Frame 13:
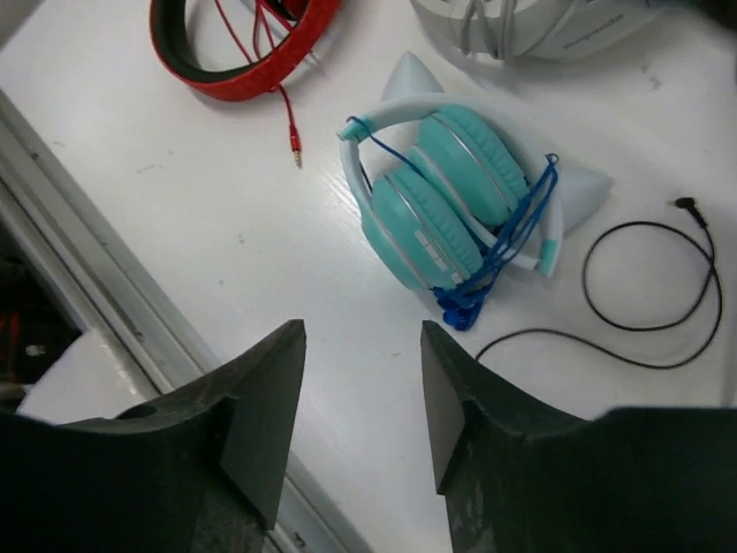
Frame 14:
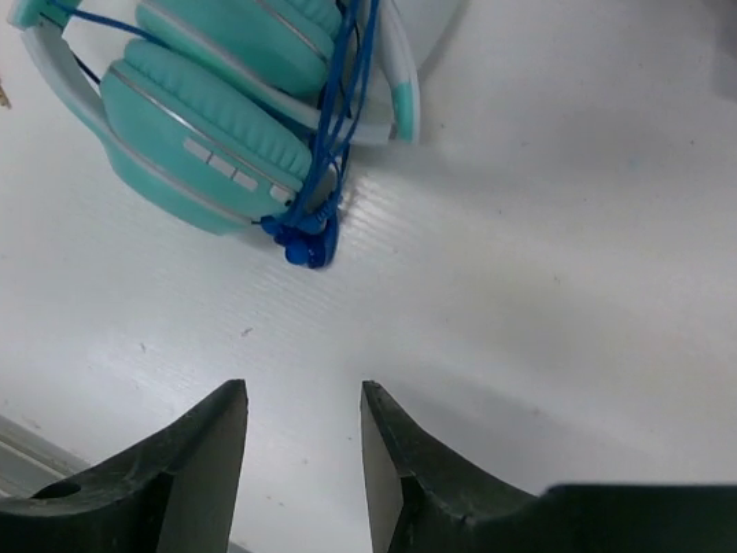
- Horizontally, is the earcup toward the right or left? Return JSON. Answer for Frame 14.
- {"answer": "left"}
